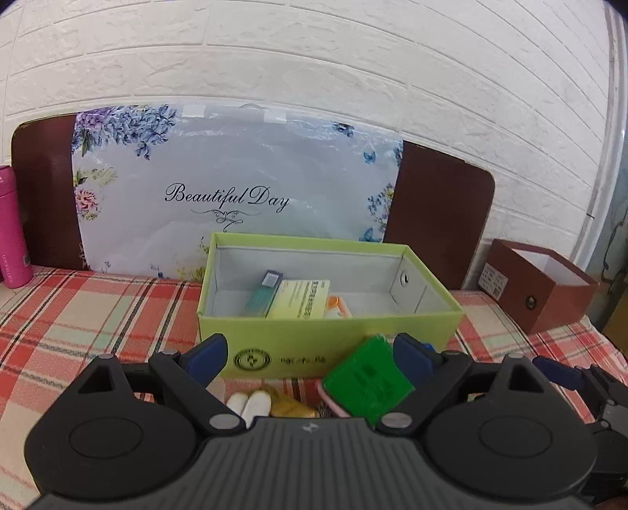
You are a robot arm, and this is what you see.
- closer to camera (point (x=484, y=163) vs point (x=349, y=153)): point (x=349, y=153)
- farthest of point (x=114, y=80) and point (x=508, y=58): point (x=508, y=58)
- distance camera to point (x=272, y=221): 0.407 meters
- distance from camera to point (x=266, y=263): 0.388 meters
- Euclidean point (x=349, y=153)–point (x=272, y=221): 0.145 meters
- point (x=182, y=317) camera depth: 0.340 meters
